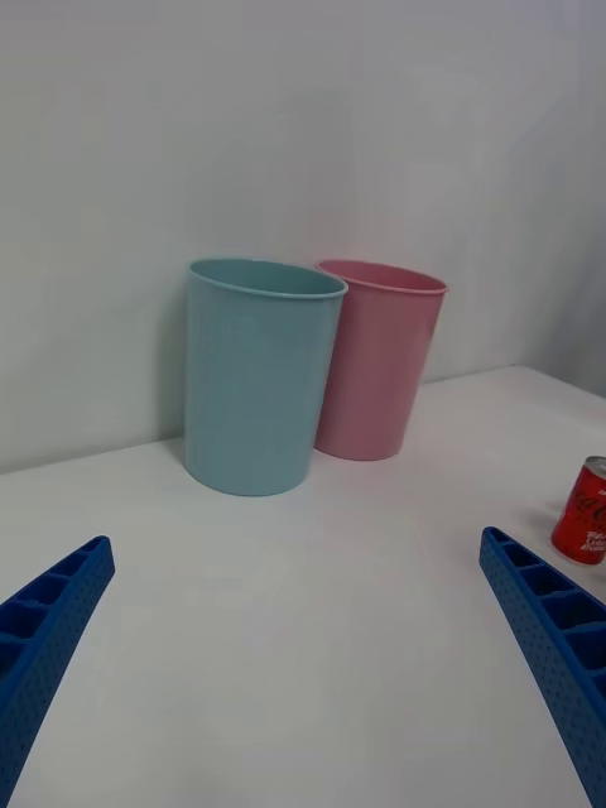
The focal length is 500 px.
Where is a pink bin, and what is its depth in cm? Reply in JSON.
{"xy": [385, 330], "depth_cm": 55.2}
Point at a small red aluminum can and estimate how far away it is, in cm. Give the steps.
Location: (581, 528)
Edge pixels: (578, 475), (578, 561)
Apparent size = 561 − 475 = 86 px
Actual size ≈ 8.8 cm
Distance = focal length × actual size ÷ apparent size = 500 × 8.8 ÷ 86 = 51.2 cm
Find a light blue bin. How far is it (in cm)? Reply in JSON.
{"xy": [258, 355], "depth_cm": 45.7}
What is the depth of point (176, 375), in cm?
59.1
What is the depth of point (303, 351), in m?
0.469
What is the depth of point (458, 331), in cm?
89.4
